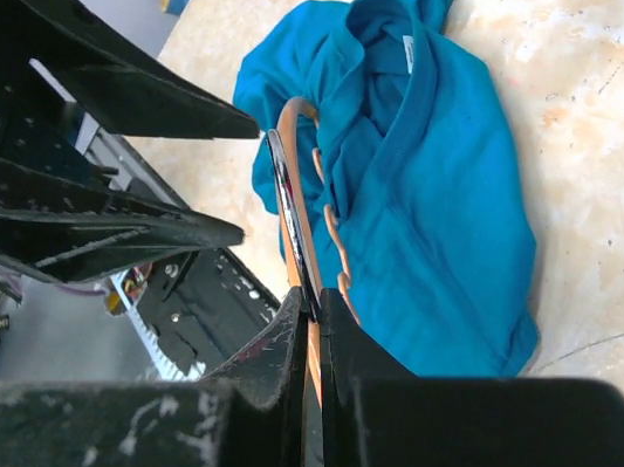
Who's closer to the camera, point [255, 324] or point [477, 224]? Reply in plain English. Of point [255, 324] and point [477, 224], the one in front from the camera's view is point [477, 224].
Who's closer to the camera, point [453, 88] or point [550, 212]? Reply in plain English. Of point [453, 88] and point [550, 212], the one in front from the camera's view is point [550, 212].
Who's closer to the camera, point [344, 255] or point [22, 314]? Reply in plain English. Of point [344, 255] and point [22, 314], the one in front from the camera's view is point [344, 255].
